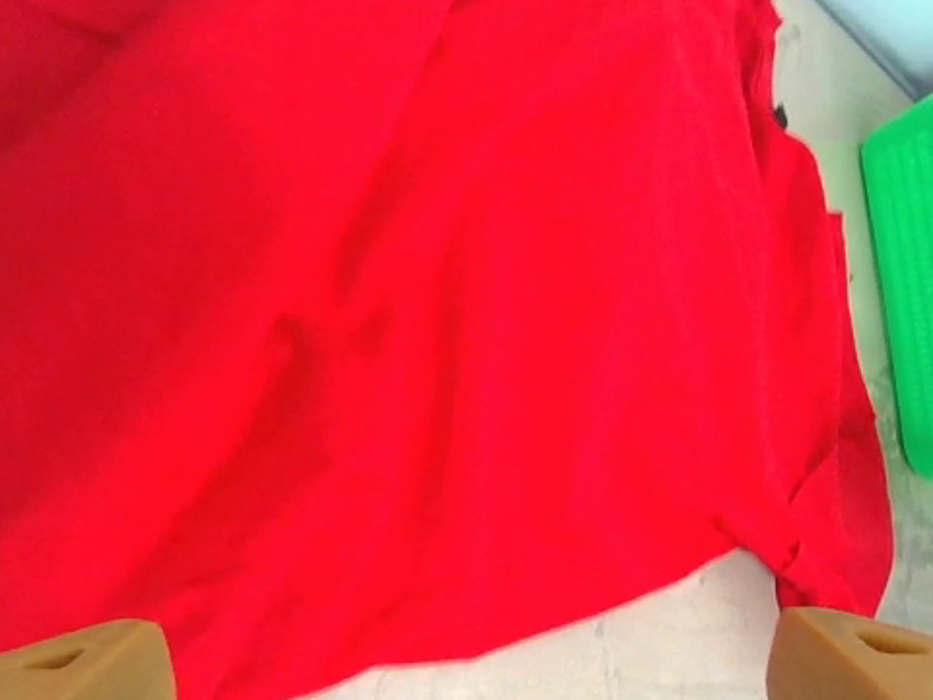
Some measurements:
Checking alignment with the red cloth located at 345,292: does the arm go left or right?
left
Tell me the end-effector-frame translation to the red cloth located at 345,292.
left by 4.3 cm, down by 2.4 cm and forward by 19.2 cm
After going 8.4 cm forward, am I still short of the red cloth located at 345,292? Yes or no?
yes
